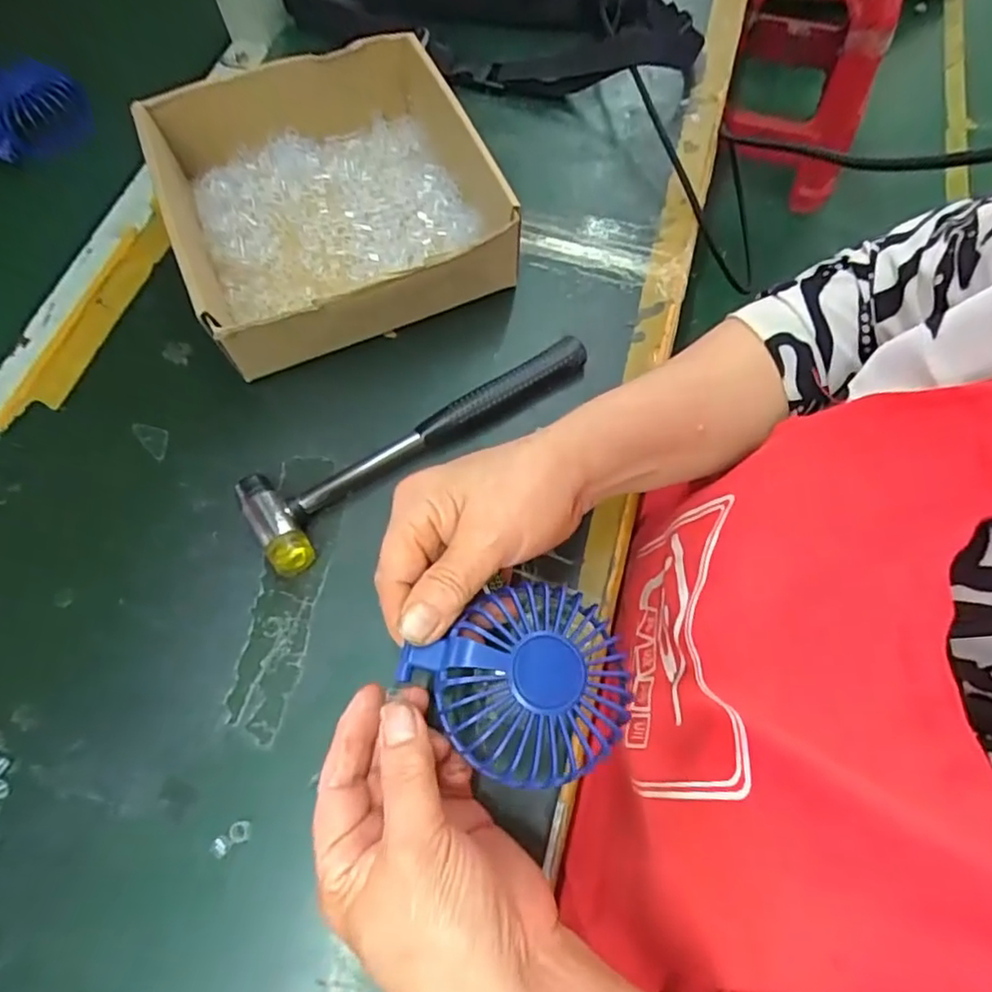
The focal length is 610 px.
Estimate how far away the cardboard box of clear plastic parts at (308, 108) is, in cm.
42.2
